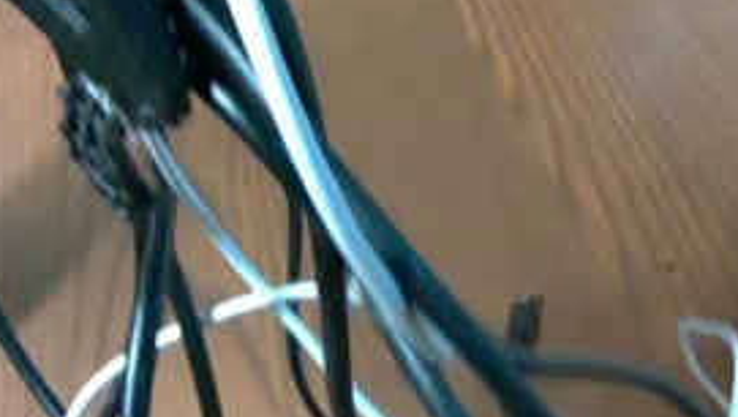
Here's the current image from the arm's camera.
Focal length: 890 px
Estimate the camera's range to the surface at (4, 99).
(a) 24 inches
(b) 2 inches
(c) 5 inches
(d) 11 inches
a
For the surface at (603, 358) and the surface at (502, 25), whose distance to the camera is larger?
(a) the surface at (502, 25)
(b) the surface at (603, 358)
a
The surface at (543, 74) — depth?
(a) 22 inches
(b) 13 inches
a
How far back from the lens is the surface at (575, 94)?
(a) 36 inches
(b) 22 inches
b
